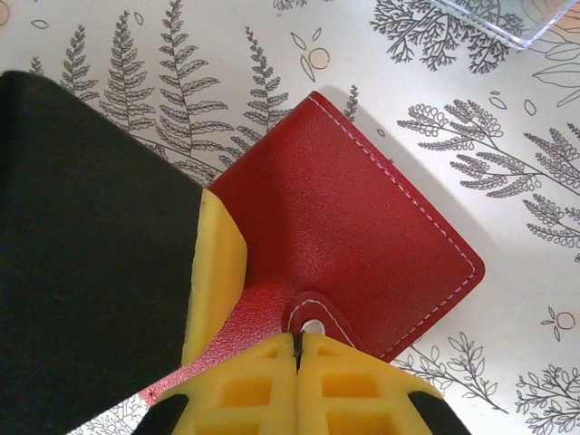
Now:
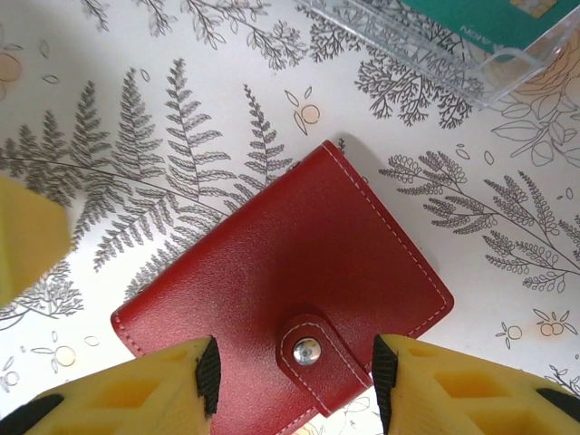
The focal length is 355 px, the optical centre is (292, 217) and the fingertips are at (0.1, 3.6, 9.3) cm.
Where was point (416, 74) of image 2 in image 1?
[442, 12]
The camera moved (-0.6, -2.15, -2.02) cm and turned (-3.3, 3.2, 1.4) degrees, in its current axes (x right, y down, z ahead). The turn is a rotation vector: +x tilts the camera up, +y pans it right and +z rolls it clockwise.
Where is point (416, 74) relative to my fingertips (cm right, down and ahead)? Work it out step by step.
In image 1: (442, 12)
Lens distortion: small
Corrected for the turn = (442, 12) rotated by (3.3, -3.2, -1.4) degrees = (419, -15)
Shift in y = -15 − 74 = -89 px
Pixels from centre = -15 − 217 = -232 px
Depth = (focal length × move down − pixels from centre × move ahead) ÷ shift = (355 × (-2.15) − (-232) × (-2.02)) ÷ (-89) = (-763.25 − 468.64) ÷ (-89) = -1231.89 ÷ (-89) = 13.8 cm
Right of the camera = (x − centre x) × depth ÷ focal length = (416 − 292) × 13.8 ÷ 355 = 4.8 cm
Down from the camera = (y − centre y) × depth ÷ focal length = (74 − 217) × 13.8 ÷ 355 = -5.6 cm
From the fingertips = (right, down, depth) − fingertips = (4.8, -5.6, 13.8) − (0.1, 3.6, 9.3) = (4.7, -9.2, 4.5) cm
Between the fingers? no
